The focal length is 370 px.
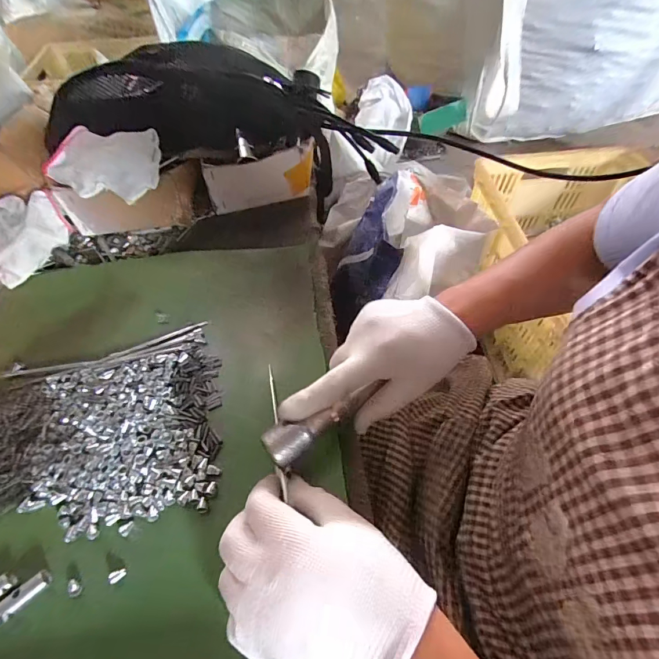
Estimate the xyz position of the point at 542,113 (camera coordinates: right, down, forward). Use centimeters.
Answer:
(62.4, -63.2, 109.9)

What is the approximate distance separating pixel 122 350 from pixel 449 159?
45.79 inches

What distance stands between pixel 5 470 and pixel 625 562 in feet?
1.299

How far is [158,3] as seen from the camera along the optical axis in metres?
0.695

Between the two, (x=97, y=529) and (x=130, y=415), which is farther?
(x=130, y=415)

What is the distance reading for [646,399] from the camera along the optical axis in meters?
0.177

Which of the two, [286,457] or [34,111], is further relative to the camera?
[34,111]

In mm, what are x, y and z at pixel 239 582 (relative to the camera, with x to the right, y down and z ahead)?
(-51, 142, 211)

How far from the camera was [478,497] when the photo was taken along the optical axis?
345 mm

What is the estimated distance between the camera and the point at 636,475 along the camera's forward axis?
0.570ft

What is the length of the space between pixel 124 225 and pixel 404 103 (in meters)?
0.858

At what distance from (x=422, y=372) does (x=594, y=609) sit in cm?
15.9

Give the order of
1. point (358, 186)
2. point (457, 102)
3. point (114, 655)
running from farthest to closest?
point (457, 102) > point (358, 186) > point (114, 655)

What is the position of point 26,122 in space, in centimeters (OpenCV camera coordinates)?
(-31.9, -21.9, 39.5)

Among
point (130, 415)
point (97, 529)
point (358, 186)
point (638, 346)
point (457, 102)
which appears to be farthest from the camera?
point (457, 102)

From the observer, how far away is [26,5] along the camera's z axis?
1.573m

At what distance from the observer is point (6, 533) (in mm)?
265

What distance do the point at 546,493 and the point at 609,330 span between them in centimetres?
10.5

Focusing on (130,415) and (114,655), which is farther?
(130,415)

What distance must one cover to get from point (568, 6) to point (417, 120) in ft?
1.382

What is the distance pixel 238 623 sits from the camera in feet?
0.682

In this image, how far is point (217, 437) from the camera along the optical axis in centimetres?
30.0

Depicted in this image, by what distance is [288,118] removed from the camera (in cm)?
43.6
